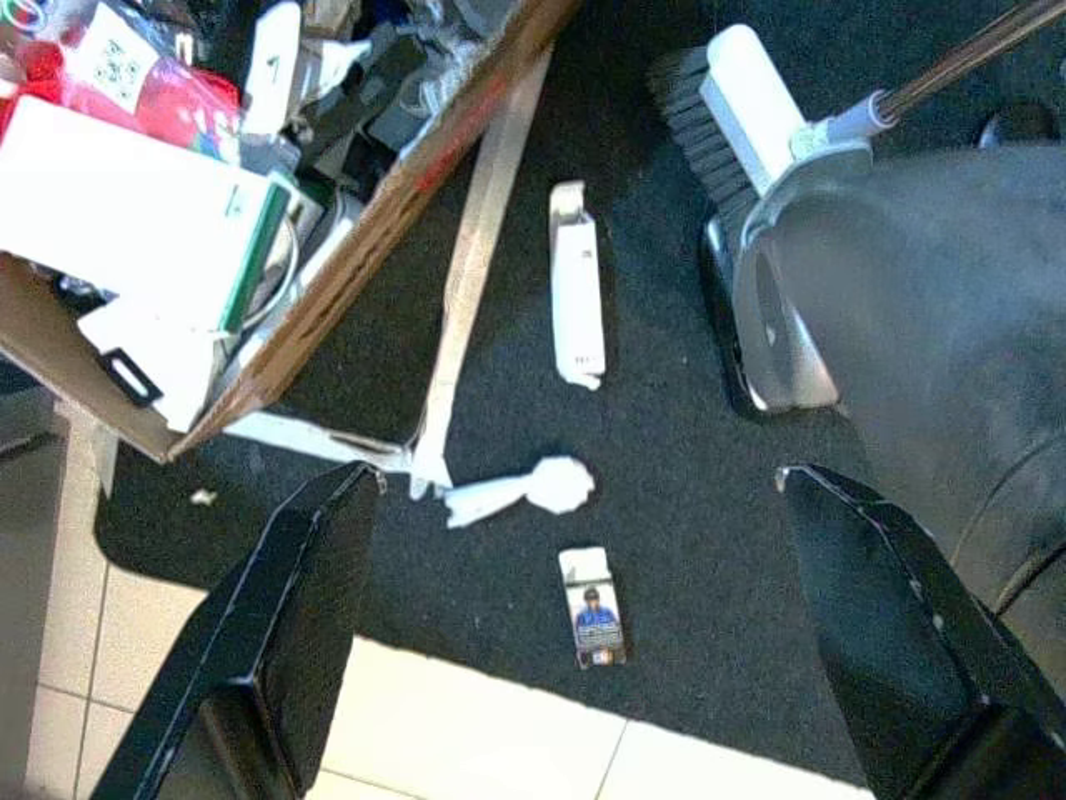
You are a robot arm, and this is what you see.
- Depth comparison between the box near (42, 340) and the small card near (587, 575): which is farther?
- The small card
